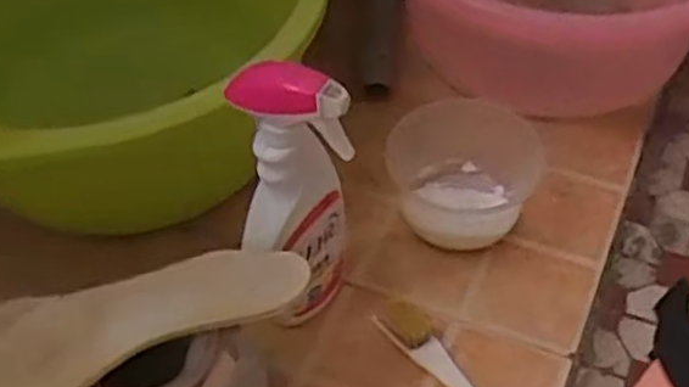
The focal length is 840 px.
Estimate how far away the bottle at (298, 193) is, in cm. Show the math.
Edges: (281, 60), (309, 319)
Physical size: about 19.4 cm
Size in pixels = sqrt((309 - 281)^2 + (319 - 60)^2) = 261 px
Distance from the camera = focal length * physical size / size in pixels = 840 * 19.4 / 261 = 62.4 cm
